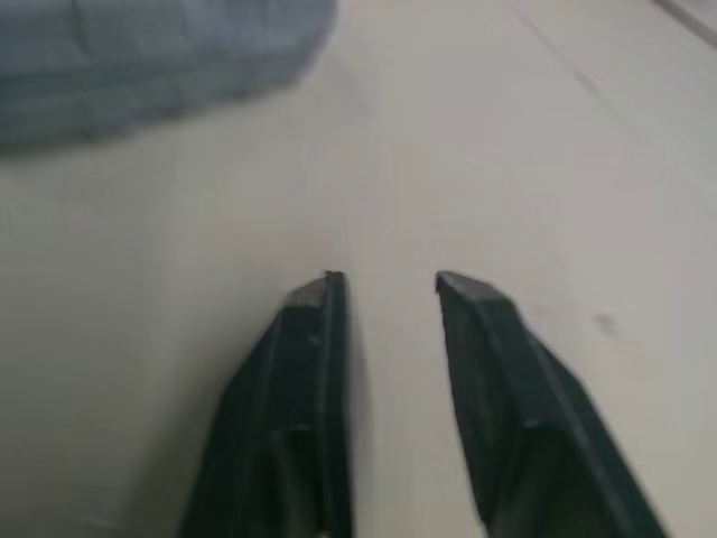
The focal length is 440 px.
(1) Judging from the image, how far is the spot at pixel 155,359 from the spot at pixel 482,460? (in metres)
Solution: 0.072
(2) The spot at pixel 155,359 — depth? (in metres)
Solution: 0.099
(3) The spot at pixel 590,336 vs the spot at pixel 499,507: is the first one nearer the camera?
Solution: no
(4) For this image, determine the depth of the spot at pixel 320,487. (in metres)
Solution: 0.061
